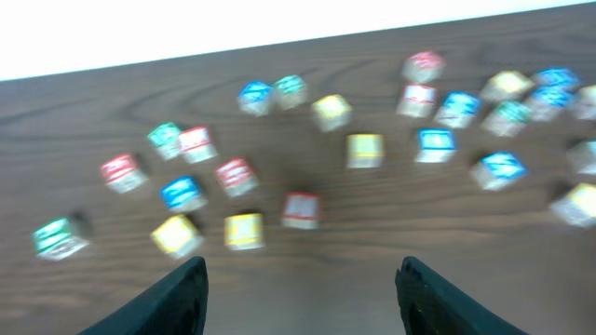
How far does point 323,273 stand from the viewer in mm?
321

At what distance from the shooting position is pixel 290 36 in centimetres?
48.1

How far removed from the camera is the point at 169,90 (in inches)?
17.56

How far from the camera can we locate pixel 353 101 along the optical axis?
1.398ft

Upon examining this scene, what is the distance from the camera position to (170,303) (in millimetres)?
75

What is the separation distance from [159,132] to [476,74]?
451 mm

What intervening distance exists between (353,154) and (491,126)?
19.5 cm

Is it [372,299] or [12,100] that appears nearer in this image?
[372,299]

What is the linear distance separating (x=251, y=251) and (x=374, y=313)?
5.62 inches

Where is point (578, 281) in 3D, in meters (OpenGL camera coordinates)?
(0.288, -0.118, -0.310)

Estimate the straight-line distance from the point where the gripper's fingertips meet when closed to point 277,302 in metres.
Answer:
0.240

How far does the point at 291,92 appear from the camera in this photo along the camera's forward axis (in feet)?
1.320

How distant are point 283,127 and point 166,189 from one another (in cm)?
16.6

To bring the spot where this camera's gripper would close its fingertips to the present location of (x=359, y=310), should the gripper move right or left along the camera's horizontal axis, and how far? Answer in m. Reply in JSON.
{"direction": "right", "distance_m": 0.061}

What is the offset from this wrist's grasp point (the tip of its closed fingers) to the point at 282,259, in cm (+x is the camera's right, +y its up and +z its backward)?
(-1.8, -6.6, -23.4)

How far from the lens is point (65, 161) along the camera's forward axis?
15.62 inches

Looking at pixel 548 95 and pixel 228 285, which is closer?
pixel 228 285

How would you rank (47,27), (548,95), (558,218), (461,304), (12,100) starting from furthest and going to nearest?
(12,100), (47,27), (548,95), (558,218), (461,304)

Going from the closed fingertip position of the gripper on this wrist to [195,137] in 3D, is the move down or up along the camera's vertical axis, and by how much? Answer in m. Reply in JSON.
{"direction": "up", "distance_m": 0.071}

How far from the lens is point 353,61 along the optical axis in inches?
18.21

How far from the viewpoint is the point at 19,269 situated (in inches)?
13.13

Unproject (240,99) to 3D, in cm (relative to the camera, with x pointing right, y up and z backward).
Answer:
(-8.6, 9.9, -43.5)

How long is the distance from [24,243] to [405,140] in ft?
1.560

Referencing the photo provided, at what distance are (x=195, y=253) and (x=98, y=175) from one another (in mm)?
173

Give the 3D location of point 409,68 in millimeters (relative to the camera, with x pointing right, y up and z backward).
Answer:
(164, 149, -453)

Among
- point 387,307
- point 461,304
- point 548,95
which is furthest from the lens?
point 548,95
